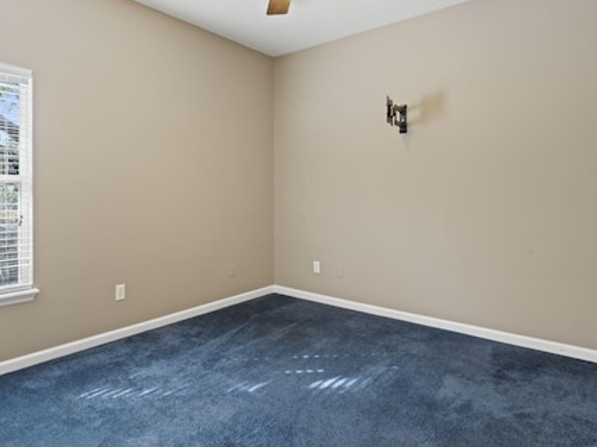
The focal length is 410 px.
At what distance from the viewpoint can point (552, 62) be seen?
9.51 feet

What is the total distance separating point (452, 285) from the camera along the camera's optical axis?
3483 millimetres

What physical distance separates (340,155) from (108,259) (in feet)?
7.61

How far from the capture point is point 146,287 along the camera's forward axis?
340 centimetres

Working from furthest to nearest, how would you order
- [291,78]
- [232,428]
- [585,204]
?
[291,78], [585,204], [232,428]

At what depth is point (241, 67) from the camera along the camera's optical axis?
413cm

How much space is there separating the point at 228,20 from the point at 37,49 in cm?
159

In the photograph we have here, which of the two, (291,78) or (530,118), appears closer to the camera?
(530,118)

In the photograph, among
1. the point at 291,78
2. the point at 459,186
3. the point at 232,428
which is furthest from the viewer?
the point at 291,78

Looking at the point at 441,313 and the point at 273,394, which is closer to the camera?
the point at 273,394

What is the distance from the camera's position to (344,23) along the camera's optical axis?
358 centimetres

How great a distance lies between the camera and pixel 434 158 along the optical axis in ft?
11.4

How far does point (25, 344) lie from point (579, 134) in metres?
3.99

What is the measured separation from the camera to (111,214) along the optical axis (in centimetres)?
310

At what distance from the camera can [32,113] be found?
260 centimetres

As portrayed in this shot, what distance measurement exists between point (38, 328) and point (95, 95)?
1699 millimetres

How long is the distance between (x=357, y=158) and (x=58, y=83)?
8.49 ft

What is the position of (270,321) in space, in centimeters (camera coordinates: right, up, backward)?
(-26, -86, -368)

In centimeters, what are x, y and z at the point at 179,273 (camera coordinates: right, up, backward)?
(-108, -44, -367)

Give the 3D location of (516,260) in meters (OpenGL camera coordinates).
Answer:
(1.63, -0.27, -3.17)

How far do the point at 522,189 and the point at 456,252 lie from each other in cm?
70

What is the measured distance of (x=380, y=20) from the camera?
3535mm

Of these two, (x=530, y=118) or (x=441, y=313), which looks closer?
(x=530, y=118)
